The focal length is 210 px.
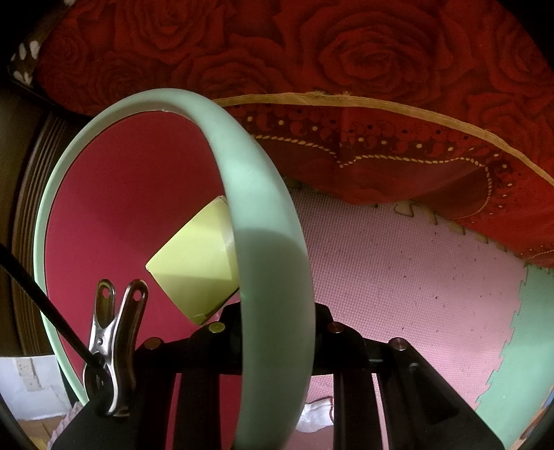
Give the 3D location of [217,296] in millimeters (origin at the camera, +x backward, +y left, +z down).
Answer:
(-96, 29, 29)

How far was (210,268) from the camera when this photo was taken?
0.320 ft

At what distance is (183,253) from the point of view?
9.8 centimetres

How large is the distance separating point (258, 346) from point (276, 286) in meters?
0.02

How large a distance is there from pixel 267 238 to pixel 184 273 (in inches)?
2.30

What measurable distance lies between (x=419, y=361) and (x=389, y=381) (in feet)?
0.04

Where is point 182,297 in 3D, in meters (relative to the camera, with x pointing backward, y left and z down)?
(-0.096, 0.047, 0.031)

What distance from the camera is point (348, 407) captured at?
0.04 meters

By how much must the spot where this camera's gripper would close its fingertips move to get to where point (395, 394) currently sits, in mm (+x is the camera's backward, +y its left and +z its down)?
(80, -39, 18)

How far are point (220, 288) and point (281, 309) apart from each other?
49mm

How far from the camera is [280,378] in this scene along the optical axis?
0.05m

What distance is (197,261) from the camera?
98mm

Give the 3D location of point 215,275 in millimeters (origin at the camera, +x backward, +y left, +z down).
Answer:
(-97, 29, 19)

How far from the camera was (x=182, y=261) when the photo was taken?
0.10 metres

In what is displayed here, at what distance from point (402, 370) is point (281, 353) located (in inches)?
1.79

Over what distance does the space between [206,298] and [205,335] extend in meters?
0.02

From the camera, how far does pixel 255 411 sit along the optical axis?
0.147 ft

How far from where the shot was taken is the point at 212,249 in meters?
0.10

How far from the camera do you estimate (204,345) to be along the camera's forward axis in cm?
7.0

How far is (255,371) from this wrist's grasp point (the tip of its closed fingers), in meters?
0.08
